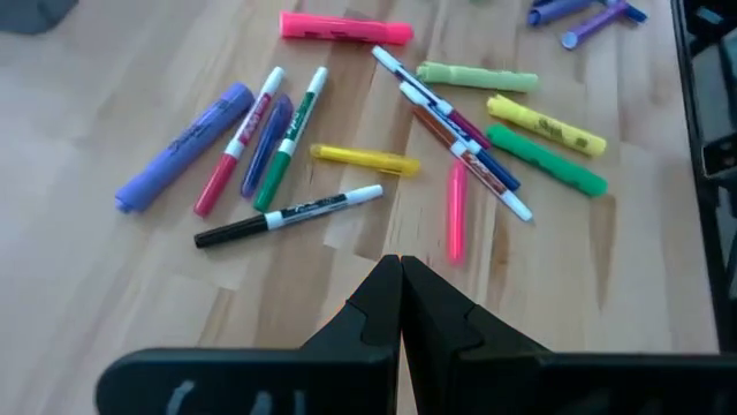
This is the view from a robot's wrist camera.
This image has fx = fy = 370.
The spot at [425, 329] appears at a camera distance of eight centimetres.
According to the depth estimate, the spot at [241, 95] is twenty-eight centimetres from the camera.
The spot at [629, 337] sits thirty-one centimetres from the camera.
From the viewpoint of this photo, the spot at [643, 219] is thirty-six centimetres away.
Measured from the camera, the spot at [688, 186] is thirty-nine centimetres away.
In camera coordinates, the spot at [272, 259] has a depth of twenty-six centimetres.
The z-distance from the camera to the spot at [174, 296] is twenty-three centimetres.
